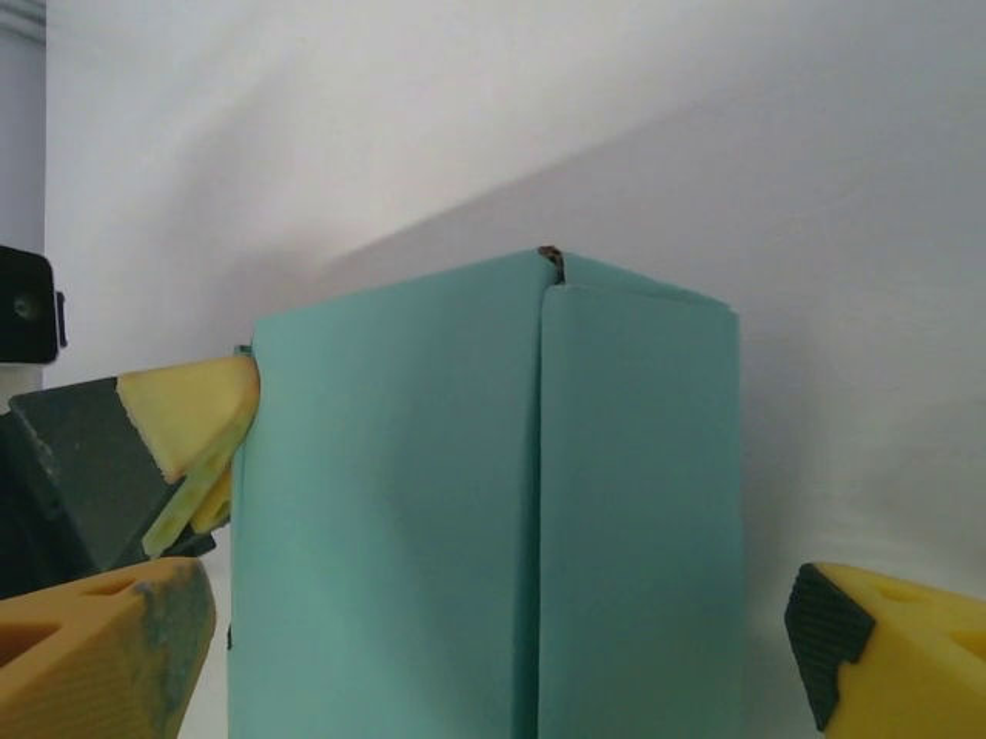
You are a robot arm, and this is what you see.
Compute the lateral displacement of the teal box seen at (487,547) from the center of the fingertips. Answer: The left-right offset of the teal box with respect to the end effector is 0.2 cm to the left.
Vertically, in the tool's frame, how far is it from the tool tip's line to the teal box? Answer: On the wrist cam picture, the teal box is away from where the fingers aim, vertically, by 1.5 cm up.
